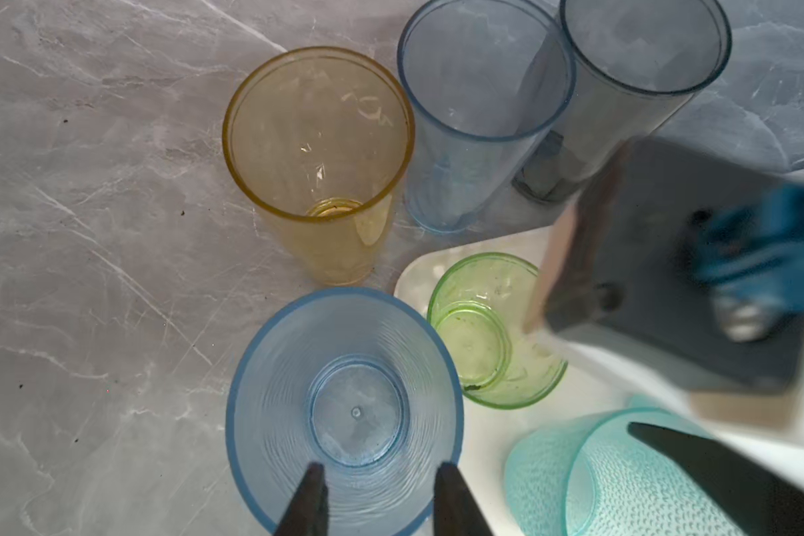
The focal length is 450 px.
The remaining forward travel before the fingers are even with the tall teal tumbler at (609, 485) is 10.8 cm.
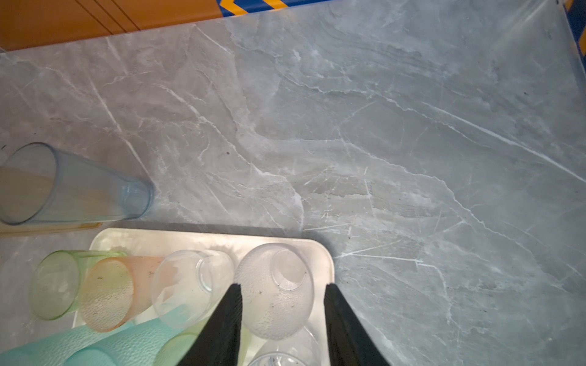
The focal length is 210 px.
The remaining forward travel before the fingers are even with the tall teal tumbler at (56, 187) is 11.9 cm.
